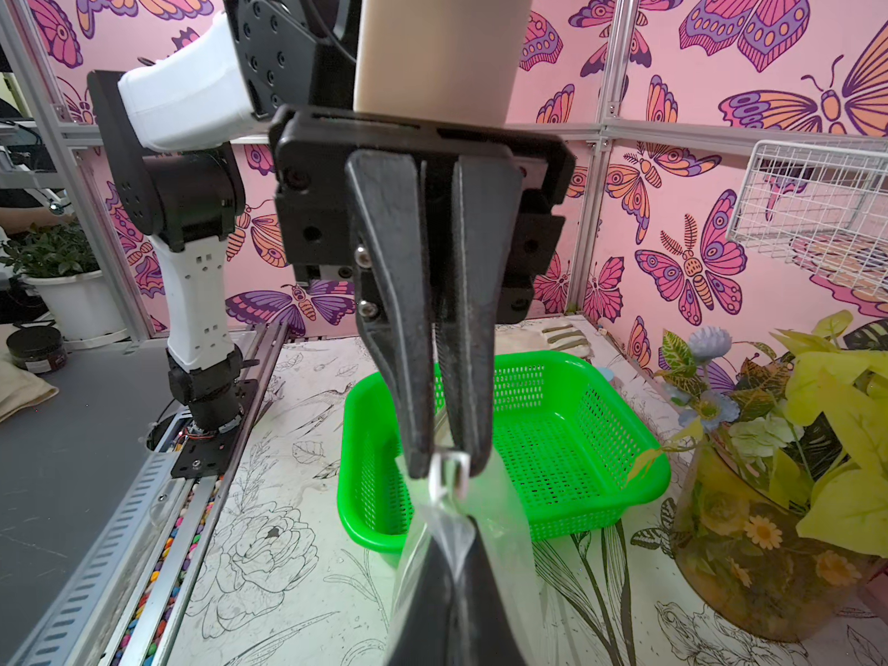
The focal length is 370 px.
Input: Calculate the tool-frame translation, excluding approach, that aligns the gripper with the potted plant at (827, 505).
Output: Right by 228mm and down by 106mm
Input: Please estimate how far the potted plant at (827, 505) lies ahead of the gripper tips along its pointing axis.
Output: Around 99mm
